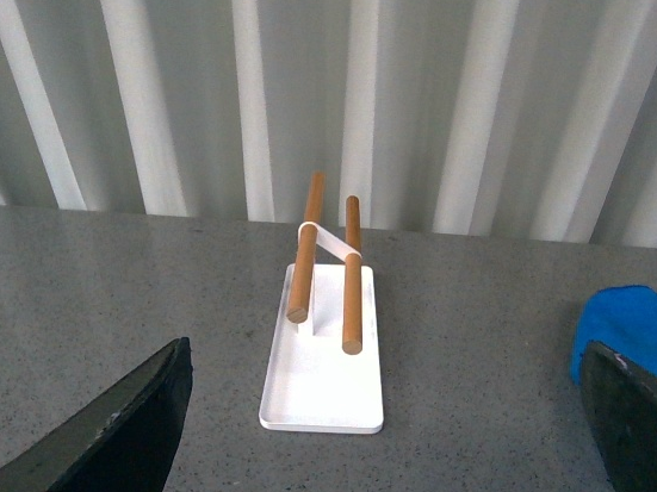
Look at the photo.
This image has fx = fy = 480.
Prompt: Say the depth of the point at (551, 107). Roughly is fine. Spell it out.
Response: six hundred forty-five millimetres

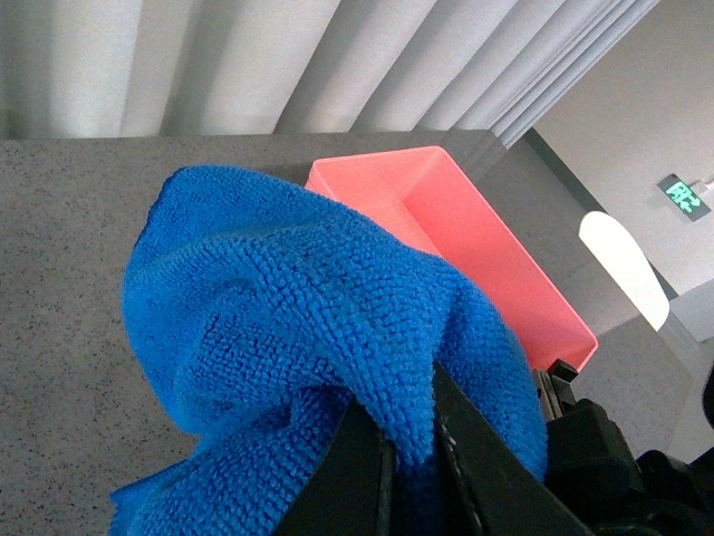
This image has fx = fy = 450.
Prompt: Say the depth of the point at (541, 44). Roughly is fine. Spell it out.
Response: eight hundred eighty-one millimetres

